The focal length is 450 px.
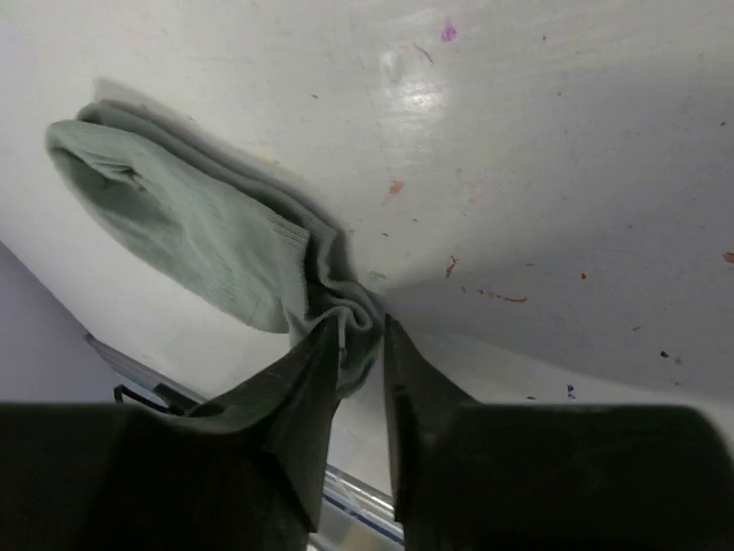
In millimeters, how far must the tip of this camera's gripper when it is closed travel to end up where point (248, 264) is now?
49

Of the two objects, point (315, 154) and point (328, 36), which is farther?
point (315, 154)

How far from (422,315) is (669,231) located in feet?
0.257

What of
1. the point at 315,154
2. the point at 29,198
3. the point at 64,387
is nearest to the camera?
the point at 315,154

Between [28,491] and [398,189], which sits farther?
[398,189]

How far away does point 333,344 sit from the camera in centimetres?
14.9

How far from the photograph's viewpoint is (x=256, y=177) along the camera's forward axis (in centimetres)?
15.0

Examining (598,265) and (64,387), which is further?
(64,387)

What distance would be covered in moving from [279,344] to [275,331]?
0.051m

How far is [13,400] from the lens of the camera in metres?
0.596

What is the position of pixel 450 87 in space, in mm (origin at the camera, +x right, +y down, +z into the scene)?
(15, -38, 91)

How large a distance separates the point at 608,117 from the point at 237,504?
8.6 centimetres

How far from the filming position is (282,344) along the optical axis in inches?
9.39

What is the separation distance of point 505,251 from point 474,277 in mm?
15

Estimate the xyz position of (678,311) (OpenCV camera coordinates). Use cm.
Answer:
(6.5, 0.8, 9.6)

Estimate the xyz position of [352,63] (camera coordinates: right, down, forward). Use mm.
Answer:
(-5, -47, 100)

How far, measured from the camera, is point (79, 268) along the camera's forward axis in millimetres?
391

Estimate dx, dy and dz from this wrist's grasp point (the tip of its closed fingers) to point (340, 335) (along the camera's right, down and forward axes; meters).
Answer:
(-0.007, 0.003, 0.008)

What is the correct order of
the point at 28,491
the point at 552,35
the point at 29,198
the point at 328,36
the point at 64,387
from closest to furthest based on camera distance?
1. the point at 28,491
2. the point at 552,35
3. the point at 328,36
4. the point at 29,198
5. the point at 64,387

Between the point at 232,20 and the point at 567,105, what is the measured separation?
0.083m

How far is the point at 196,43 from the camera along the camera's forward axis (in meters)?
0.123

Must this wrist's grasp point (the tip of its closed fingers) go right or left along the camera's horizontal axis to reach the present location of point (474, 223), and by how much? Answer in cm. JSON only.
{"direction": "right", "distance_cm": 2.9}

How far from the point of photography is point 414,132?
0.103 m

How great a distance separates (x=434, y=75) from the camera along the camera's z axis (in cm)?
9.1

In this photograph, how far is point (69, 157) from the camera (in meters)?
0.182

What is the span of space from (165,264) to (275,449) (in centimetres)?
15.3

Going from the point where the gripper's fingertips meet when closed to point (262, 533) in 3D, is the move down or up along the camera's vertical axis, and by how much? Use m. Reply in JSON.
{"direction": "down", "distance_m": 0.025}
